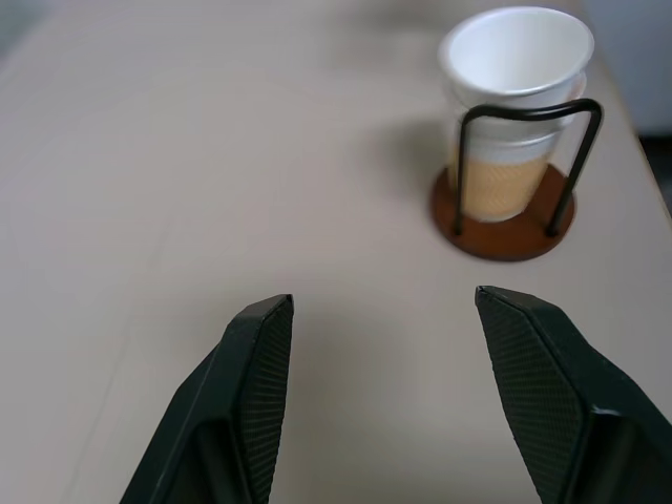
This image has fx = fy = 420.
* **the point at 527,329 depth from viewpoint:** 75 millimeters.
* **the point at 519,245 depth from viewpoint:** 287 millimeters.
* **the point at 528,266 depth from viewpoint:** 289 millimeters.
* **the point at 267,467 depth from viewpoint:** 74 millimeters.
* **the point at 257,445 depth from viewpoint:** 69 millimeters.
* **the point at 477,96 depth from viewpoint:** 222 millimeters.
